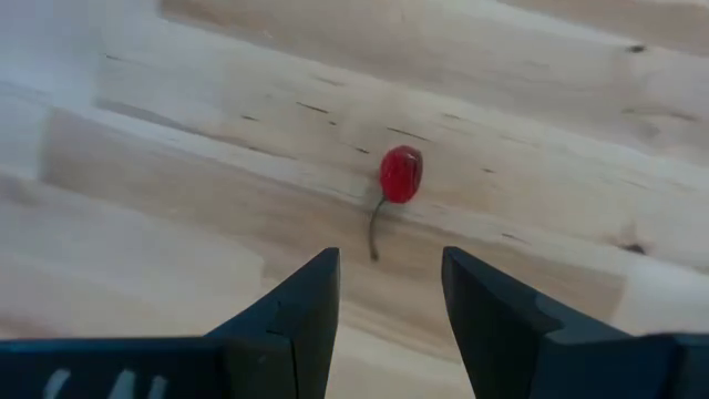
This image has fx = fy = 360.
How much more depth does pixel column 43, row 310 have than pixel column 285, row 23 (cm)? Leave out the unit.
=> 2.5
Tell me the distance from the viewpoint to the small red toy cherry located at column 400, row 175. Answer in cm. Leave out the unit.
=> 15.2
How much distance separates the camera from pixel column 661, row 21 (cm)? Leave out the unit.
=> 16.2
